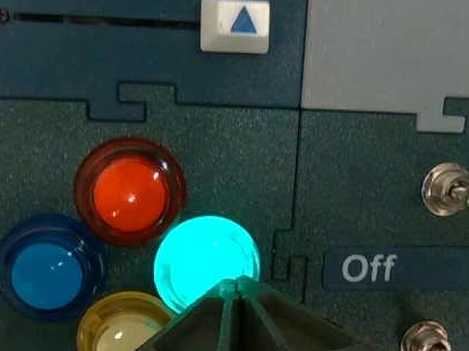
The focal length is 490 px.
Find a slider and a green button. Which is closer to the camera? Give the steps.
Slider: at (235, 24), depth ≈ 12.5 cm
Green button: at (204, 260), depth ≈ 14.5 cm
Comparison: 12.5 < 14.5
Closer: slider
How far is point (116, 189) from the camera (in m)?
0.136
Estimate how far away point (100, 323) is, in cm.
14.8
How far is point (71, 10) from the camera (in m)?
0.133
